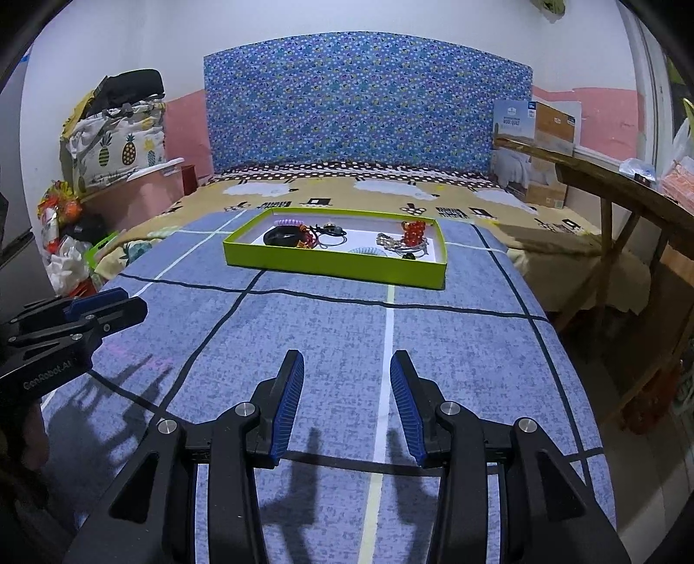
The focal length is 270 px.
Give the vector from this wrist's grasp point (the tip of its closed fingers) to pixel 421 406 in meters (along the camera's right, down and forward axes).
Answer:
(0.024, 0.001, -0.051)

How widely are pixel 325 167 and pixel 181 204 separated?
0.761m

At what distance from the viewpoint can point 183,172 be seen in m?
1.142

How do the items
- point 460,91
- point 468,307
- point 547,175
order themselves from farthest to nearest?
1. point 460,91
2. point 547,175
3. point 468,307

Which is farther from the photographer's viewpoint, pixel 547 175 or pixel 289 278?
pixel 547 175

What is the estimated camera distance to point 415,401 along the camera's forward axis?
8.1 cm

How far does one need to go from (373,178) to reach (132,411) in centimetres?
120.8

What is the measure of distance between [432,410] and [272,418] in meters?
0.050

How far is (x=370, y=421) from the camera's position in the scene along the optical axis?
6.17 inches

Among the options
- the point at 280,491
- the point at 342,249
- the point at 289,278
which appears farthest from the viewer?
the point at 342,249

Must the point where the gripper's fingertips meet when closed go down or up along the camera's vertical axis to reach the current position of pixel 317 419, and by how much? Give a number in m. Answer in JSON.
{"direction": "down", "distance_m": 0.046}

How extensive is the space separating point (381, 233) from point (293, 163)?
1.234 m

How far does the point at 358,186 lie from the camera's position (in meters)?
1.009

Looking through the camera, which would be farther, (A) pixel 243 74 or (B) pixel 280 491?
(A) pixel 243 74

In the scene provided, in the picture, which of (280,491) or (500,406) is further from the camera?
(500,406)

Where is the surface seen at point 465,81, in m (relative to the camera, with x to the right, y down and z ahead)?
(0.663, -1.156, 1.018)

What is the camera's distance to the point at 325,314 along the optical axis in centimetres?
24.8

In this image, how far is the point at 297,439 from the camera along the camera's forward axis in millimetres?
144

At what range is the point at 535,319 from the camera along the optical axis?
0.235 m

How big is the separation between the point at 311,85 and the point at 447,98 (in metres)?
0.741

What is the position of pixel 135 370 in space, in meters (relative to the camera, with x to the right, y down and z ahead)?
(-0.185, 0.070, 0.173)

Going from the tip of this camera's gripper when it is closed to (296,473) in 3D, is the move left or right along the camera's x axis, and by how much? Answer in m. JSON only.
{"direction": "left", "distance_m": 0.029}

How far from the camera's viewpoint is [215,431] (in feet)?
0.209

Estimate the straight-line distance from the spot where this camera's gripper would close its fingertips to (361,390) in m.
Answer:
0.060

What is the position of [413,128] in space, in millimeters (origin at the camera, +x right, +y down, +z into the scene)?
(370, -881, 1223)

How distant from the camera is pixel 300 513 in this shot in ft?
0.341

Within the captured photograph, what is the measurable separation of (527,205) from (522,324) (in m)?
1.045
